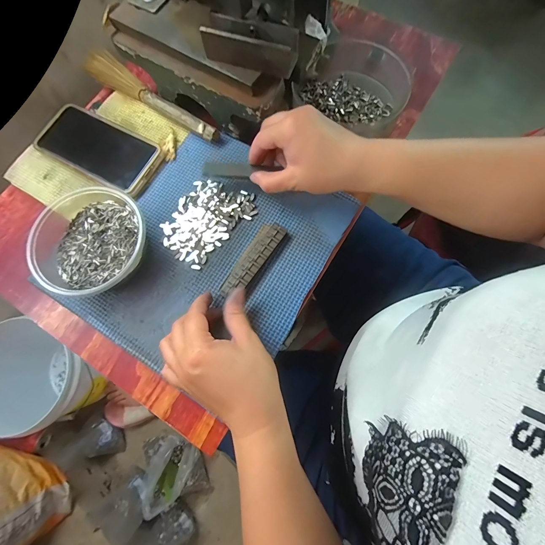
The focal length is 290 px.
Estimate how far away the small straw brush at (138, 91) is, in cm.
36.9
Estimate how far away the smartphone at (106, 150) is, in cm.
35.5
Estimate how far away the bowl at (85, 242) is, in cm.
30.4
